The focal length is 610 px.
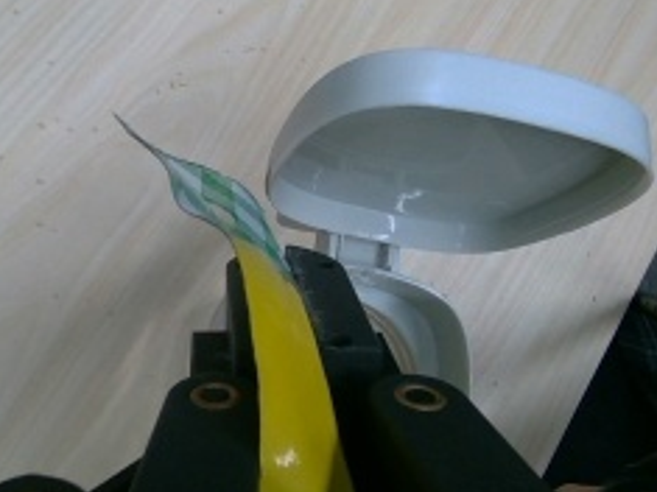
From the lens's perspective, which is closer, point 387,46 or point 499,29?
point 387,46

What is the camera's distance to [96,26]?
27.2 centimetres

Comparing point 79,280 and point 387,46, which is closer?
point 79,280

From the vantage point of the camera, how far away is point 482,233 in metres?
0.181

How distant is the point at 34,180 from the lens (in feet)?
0.822

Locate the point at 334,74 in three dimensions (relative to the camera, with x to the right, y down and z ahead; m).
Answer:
(0.001, -0.033, 0.119)

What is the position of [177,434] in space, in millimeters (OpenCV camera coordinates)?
(-17, 21, 64)

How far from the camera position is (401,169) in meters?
0.157

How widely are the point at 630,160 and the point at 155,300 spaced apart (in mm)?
190

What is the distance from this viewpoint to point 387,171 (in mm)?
159

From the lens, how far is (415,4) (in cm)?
32.9

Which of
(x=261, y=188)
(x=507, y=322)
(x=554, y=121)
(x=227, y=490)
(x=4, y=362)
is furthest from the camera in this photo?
(x=507, y=322)

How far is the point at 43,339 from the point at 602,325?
270mm

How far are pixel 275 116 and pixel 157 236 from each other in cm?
8.2

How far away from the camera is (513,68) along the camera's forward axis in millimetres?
115

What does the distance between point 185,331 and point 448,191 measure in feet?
0.468

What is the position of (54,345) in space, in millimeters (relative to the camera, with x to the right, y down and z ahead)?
(-116, 42, 241)

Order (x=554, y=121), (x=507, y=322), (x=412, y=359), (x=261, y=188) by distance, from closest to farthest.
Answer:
(x=554, y=121), (x=412, y=359), (x=261, y=188), (x=507, y=322)

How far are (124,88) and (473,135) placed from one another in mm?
191

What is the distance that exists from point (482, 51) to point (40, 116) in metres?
0.226

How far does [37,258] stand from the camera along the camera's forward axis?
0.804 feet

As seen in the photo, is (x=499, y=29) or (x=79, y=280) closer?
(x=79, y=280)

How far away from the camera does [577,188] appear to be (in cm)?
15.3
